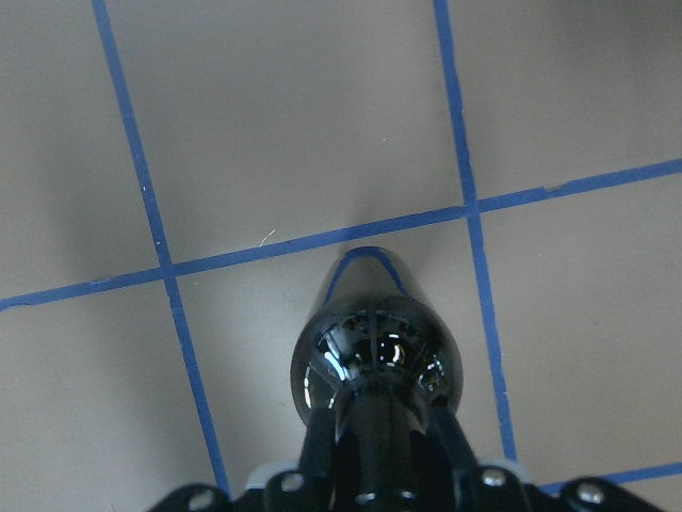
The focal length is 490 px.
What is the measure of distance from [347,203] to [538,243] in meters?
0.148

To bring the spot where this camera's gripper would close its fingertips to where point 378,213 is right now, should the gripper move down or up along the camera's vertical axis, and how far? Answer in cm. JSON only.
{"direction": "up", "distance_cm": 9.0}

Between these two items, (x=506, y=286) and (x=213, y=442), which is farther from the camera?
(x=213, y=442)

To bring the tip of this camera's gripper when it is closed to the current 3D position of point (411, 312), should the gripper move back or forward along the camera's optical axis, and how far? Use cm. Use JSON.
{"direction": "forward", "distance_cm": 3.8}

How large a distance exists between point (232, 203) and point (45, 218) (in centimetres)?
15.4

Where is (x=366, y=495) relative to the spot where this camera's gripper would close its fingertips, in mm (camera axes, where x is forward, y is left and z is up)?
(-48, 7, 5)

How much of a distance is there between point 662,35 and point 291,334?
348 mm

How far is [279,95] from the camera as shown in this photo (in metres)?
0.366

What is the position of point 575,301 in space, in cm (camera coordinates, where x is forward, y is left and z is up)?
(37.8, -17.5, -3.7)

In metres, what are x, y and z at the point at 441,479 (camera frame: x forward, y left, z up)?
(0.116, -0.022, -0.053)

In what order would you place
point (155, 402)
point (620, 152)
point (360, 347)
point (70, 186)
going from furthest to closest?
point (155, 402) > point (70, 186) > point (620, 152) > point (360, 347)

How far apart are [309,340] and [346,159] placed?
201 millimetres

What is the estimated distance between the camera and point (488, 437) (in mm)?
400

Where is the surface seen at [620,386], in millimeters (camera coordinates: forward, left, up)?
(387, -215, -105)

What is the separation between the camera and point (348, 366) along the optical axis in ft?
0.601

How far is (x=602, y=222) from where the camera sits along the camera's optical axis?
1.204 ft

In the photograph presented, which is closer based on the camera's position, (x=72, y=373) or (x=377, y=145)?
(x=377, y=145)

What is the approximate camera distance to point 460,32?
35.1cm

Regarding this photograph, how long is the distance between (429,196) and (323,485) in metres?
0.286

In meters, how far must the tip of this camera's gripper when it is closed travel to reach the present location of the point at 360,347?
0.037

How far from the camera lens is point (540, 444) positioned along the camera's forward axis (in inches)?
15.69

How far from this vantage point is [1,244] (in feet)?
1.306

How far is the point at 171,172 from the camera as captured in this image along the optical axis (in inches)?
14.97

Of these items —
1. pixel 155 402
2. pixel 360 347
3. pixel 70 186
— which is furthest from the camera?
pixel 155 402

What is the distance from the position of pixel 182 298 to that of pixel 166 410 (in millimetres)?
99

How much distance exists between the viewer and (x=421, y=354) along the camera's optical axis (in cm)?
18.7

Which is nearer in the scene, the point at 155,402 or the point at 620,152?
the point at 620,152
